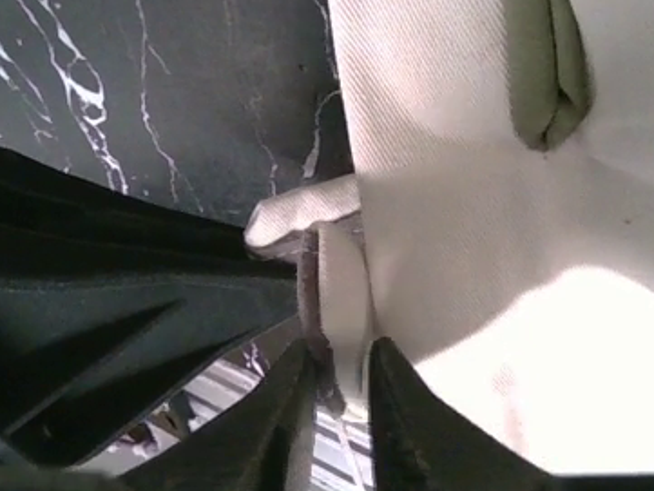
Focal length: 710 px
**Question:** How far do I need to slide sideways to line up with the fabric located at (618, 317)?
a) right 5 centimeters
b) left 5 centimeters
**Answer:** a)

